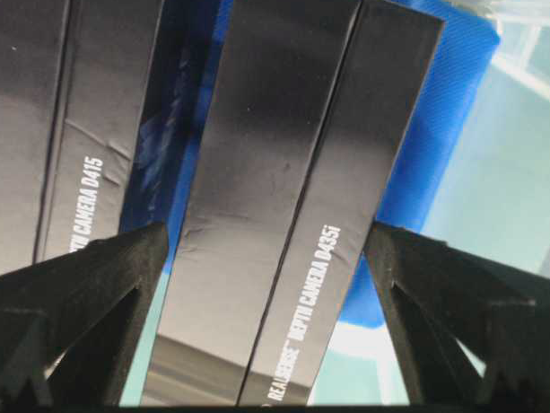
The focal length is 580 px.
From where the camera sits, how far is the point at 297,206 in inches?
6.01

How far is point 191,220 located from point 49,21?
0.06 meters

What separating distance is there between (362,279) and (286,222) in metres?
0.12

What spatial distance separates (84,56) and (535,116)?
130 millimetres

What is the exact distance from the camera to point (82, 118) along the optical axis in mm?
161

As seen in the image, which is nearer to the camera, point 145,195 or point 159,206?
point 145,195

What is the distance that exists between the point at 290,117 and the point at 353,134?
0.02 m

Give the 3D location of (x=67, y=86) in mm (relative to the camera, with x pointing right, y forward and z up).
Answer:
(-56, 159, 33)

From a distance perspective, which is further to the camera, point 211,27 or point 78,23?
point 211,27

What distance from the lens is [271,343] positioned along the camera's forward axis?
0.17m

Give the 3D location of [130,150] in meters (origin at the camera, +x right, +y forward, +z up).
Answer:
(-0.041, 0.164, 0.016)

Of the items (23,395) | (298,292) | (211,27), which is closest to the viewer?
(23,395)

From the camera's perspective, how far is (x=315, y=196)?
151mm

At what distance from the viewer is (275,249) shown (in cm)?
15.8

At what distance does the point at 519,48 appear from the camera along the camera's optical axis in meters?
0.20

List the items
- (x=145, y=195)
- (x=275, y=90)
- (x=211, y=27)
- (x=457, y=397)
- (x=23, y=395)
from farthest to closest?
(x=211, y=27), (x=145, y=195), (x=275, y=90), (x=457, y=397), (x=23, y=395)

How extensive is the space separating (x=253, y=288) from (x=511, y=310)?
8.3 centimetres

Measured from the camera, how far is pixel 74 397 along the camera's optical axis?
117 millimetres

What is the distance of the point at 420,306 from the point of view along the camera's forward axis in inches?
4.83

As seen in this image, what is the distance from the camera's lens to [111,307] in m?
0.12

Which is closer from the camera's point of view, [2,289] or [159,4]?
[2,289]

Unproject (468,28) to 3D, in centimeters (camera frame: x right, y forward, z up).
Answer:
(7.1, 21.5, 6.5)
